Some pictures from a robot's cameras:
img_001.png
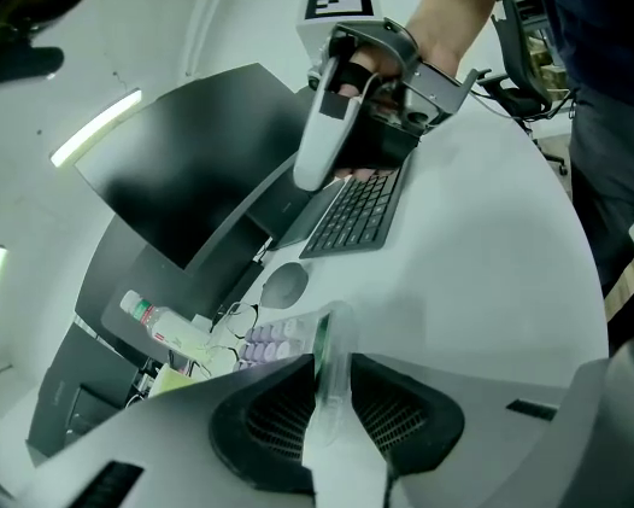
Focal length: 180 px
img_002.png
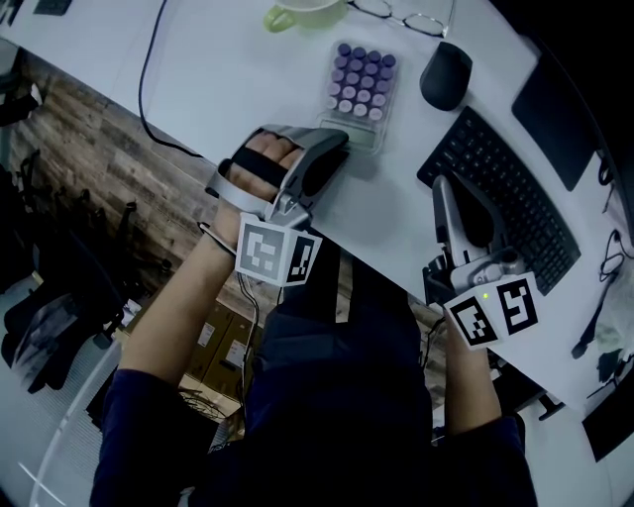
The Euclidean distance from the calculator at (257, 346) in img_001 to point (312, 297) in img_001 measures 3.2 inches.
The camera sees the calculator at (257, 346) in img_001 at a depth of 5.9 inches.
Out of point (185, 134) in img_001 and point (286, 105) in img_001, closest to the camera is point (185, 134) in img_001.
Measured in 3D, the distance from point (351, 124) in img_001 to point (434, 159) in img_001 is 6.9 inches.
